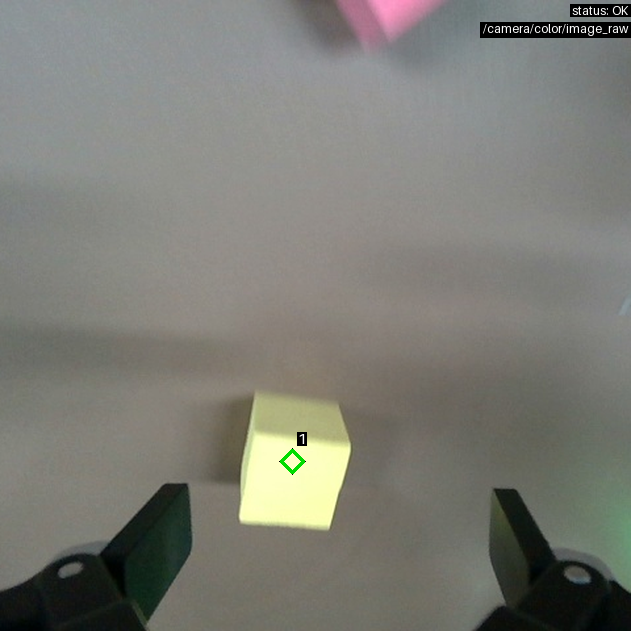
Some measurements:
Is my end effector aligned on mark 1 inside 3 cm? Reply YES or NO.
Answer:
NO
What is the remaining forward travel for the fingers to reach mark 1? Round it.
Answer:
Around 14 cm forward.
